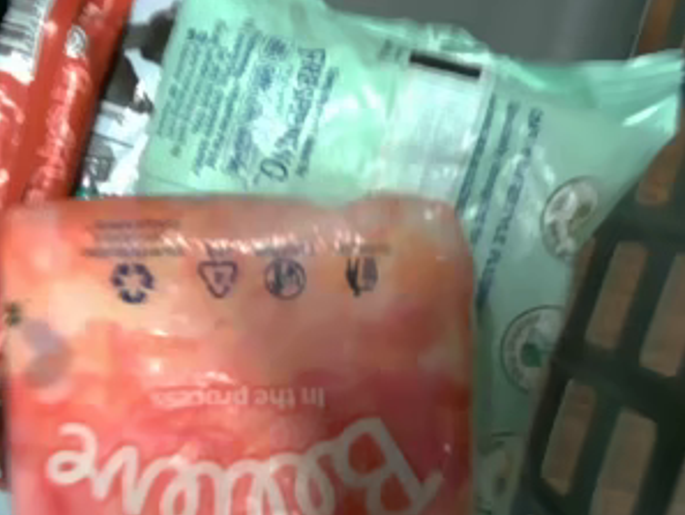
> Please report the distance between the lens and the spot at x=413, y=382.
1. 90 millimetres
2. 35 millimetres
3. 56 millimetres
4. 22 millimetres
1.
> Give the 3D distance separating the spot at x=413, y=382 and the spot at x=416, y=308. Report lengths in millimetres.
9 millimetres.
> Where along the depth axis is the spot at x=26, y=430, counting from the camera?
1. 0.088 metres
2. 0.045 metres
1.
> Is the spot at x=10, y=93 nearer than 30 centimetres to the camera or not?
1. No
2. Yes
2.
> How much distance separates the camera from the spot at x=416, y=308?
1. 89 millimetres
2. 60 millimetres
1.
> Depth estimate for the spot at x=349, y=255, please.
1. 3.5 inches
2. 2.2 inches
1.
